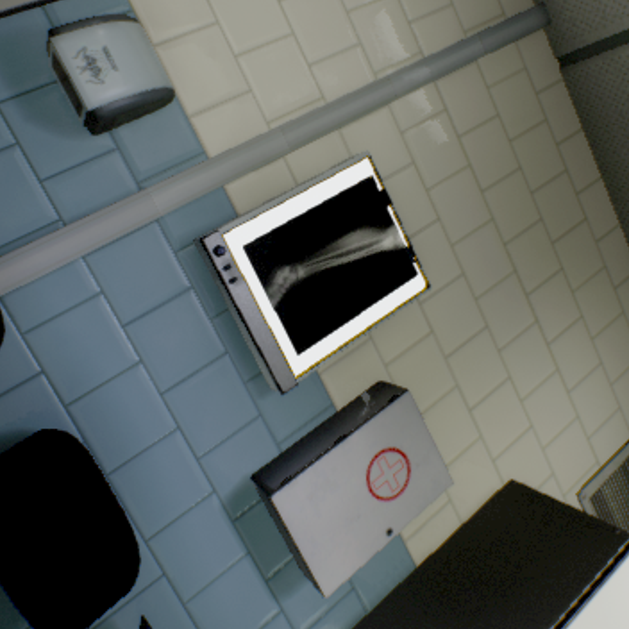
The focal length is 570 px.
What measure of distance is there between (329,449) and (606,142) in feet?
6.11

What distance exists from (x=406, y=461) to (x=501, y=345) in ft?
2.38

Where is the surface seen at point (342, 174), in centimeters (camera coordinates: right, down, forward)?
(10, -50, 197)

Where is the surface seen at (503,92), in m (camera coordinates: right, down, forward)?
(0.82, -0.97, 2.37)

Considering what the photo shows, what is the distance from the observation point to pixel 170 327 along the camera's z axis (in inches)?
73.4

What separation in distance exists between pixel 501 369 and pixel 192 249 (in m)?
1.40

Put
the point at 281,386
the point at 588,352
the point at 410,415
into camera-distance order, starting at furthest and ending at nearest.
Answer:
the point at 588,352 → the point at 410,415 → the point at 281,386

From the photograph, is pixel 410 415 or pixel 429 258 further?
pixel 429 258

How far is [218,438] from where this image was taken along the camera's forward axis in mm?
1967

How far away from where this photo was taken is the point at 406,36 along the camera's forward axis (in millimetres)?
2147

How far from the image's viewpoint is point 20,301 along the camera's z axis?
167cm

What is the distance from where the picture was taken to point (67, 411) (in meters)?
1.76

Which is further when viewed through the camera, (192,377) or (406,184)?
(406,184)

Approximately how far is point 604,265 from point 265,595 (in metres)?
2.04

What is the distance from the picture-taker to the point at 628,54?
7.27 ft

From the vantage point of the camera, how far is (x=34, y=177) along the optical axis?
165 cm

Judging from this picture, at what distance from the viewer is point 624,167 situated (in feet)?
8.29

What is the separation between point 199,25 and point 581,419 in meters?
2.32

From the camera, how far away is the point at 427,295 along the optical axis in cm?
228

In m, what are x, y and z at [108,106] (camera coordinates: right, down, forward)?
(-0.57, -0.58, 1.52)

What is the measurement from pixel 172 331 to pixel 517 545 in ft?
4.72

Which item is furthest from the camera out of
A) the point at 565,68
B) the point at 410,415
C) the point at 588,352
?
the point at 588,352

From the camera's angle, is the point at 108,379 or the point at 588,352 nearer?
the point at 108,379
